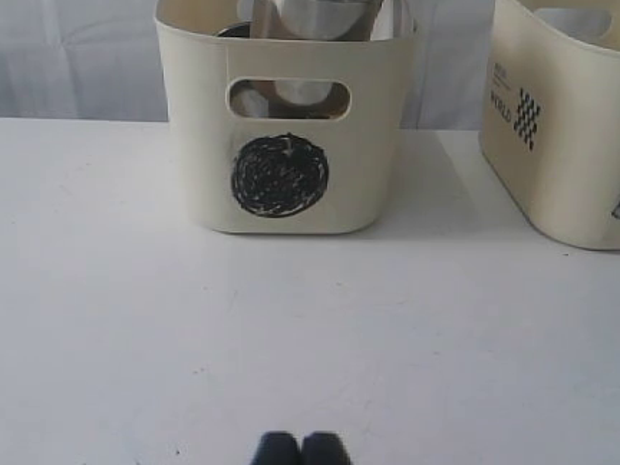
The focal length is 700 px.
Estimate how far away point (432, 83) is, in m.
0.761
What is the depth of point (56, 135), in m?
0.657
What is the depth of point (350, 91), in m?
0.444
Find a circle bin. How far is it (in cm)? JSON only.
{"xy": [259, 175], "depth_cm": 47.9}
